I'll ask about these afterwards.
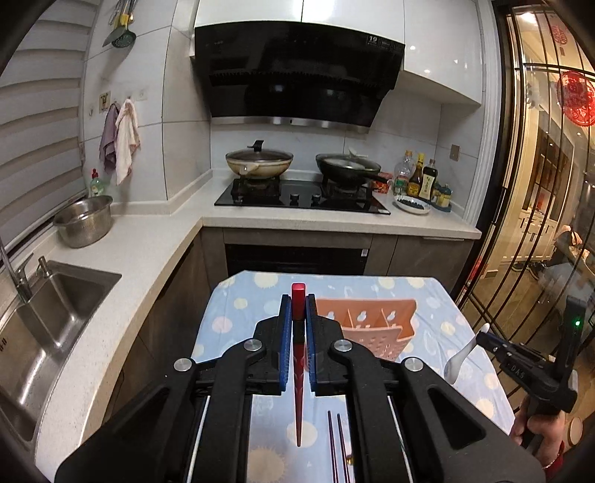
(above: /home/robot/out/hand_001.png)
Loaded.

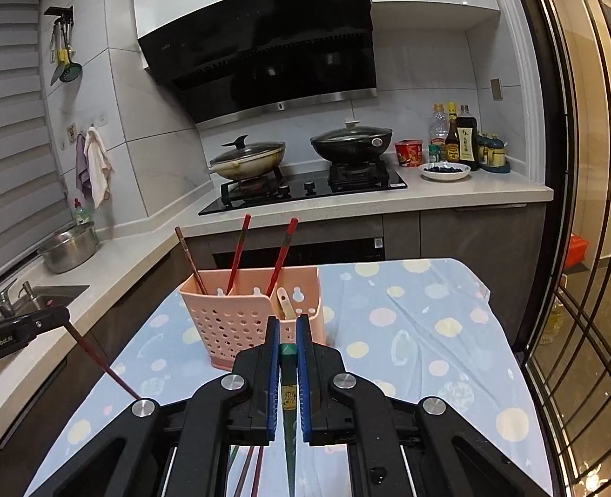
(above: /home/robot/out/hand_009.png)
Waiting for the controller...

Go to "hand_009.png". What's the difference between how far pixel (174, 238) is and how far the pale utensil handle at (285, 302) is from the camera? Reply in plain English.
515 millimeters.
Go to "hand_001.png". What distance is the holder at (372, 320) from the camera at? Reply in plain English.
The camera is 388 millimeters from the holder at (372, 320).
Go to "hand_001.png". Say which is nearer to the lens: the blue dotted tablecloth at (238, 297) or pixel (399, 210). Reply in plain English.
The blue dotted tablecloth at (238, 297), it seems.
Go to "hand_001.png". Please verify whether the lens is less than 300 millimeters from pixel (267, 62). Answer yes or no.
no
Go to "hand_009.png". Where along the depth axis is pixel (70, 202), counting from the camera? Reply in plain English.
Roughly 978 millimeters.
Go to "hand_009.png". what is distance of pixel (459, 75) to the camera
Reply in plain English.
Close to 1080 millimeters.
